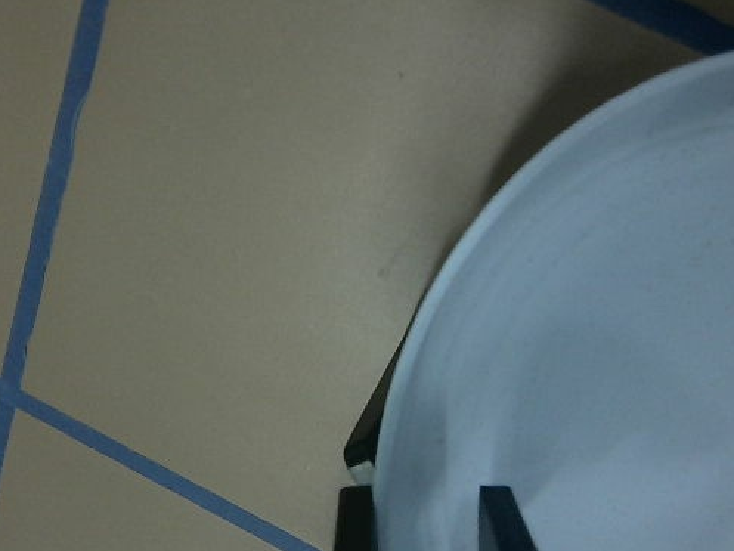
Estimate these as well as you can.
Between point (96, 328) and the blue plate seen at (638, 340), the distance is 7.9 inches.
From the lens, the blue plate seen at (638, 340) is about 7.9 inches away.
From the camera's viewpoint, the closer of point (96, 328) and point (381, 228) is point (381, 228).
